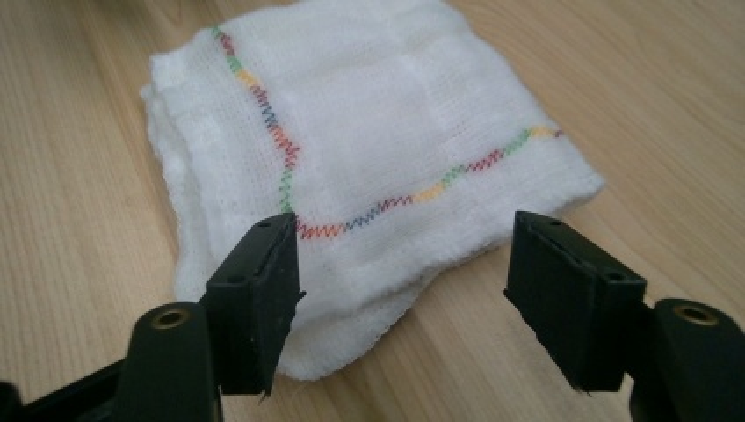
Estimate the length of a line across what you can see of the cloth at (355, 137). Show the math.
Actual size ≈ 14.2 cm
Opposite edges: (179, 259), (489, 46)
Apparent size = √((489 - 179)² + (259 - 46)²) = 376 px
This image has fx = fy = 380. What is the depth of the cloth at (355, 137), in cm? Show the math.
Distance = focal length × actual size / apparent size = 380 × 14.2 / 376 = 14.4 cm
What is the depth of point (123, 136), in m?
0.16
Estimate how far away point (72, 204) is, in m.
0.14
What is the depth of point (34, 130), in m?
0.15
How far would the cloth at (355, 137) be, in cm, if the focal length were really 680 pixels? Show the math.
Distance = focal length × actual size / apparent size = 680 × 14.2 / 376 = 25.7 cm
